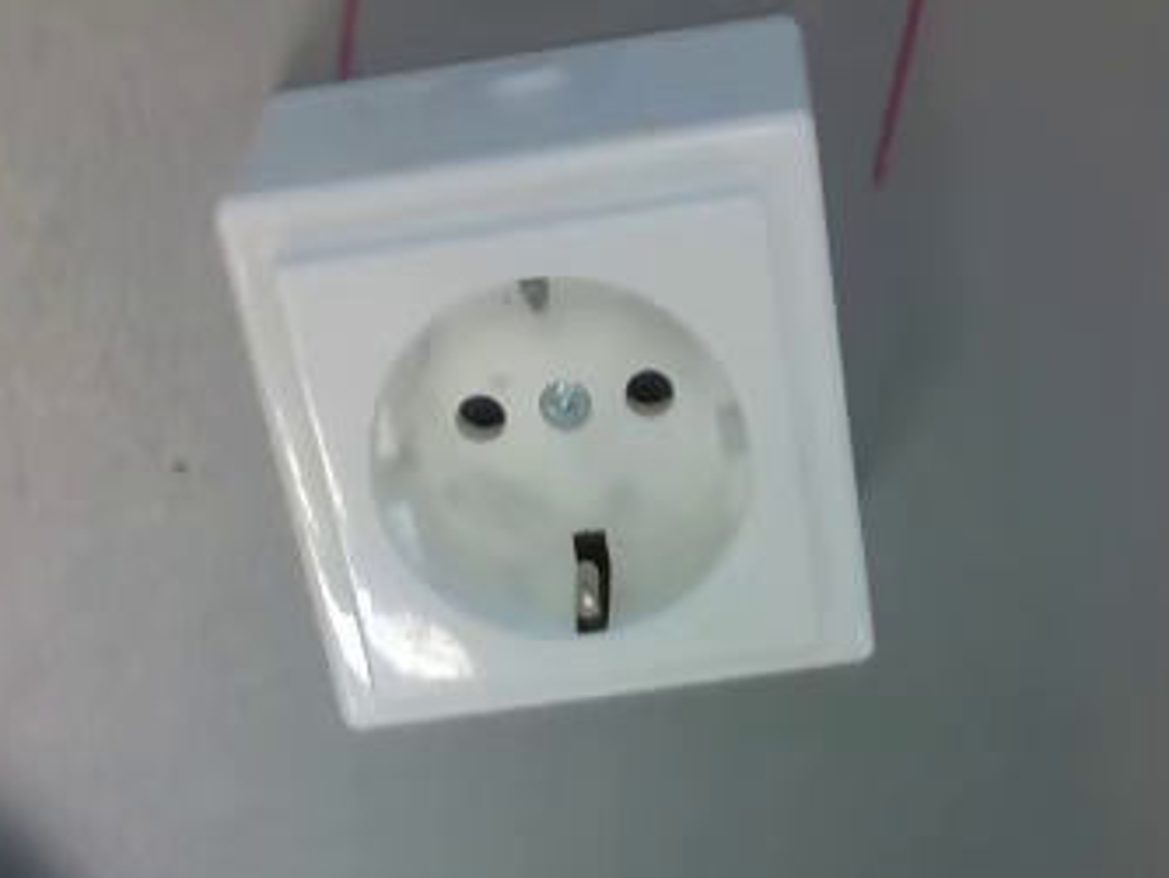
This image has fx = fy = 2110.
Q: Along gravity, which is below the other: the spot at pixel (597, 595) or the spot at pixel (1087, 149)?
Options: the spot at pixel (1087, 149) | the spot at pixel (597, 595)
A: the spot at pixel (1087, 149)
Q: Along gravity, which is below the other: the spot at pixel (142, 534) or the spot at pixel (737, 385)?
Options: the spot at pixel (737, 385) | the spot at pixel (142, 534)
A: the spot at pixel (142, 534)
